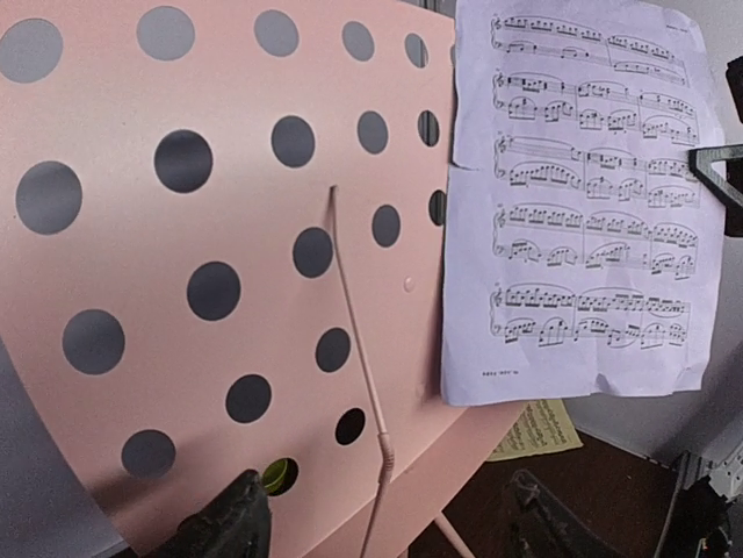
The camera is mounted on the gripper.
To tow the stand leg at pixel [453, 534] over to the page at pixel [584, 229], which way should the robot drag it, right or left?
Right
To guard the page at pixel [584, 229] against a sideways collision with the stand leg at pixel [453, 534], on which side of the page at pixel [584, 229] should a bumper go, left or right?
Left
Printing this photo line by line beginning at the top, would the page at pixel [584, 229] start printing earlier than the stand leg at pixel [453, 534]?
Yes
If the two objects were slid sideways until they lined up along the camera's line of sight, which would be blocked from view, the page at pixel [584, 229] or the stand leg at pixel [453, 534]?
The stand leg
